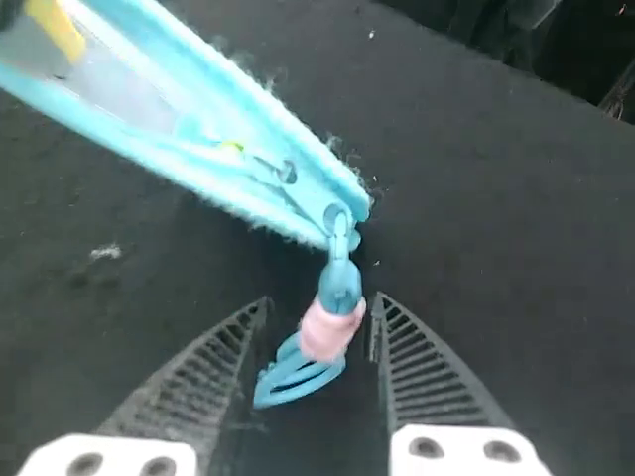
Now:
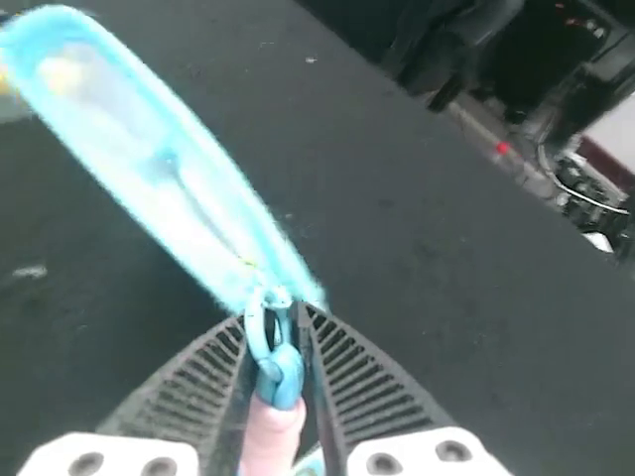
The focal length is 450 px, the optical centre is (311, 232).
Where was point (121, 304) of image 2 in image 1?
[203, 285]
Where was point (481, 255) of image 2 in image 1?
[620, 208]
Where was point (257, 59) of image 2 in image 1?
[322, 39]
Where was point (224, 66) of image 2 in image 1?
[289, 49]
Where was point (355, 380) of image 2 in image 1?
on the gripper
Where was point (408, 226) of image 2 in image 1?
[521, 183]
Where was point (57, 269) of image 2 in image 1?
[132, 252]
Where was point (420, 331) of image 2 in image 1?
[564, 299]
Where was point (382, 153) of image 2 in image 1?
[474, 112]
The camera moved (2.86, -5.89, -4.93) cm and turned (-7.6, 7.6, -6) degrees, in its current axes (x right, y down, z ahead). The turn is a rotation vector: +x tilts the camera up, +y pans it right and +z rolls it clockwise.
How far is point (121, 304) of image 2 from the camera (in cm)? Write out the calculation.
Match in image 1: (203, 285)
Lens distortion: small
Corrected for the turn = (203, 285) rotated by (7.6, -7.6, 6) degrees = (136, 211)
Parallax in y = 211 - 304 = -93 px
Pixels from centre = 211 - 232 = -21 px
Depth = (focal length * move down - pixels from centre * move ahead) / parallax = (450 * (-5.89) - (-21) * (-4.93)) / (-93) = (-2650.5 - 103.53) / (-93) = -2754.03 / (-93) = 29.6 cm
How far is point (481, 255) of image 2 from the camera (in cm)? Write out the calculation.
Match in image 1: (620, 208)
Lens distortion: small
Corrected for the turn = (620, 208) rotated by (7.6, -7.6, 6) degrees = (546, 179)
Parallax in y = 179 - 255 = -76 px
Pixels from centre = 179 - 232 = -53 px
Depth = (focal length * move down - pixels from centre * move ahead) / parallax = (450 * (-5.89) - (-53) * (-4.93)) / (-76) = (-2650.5 - 261.29) / (-76) = -2911.79 / (-76) = 38.3 cm
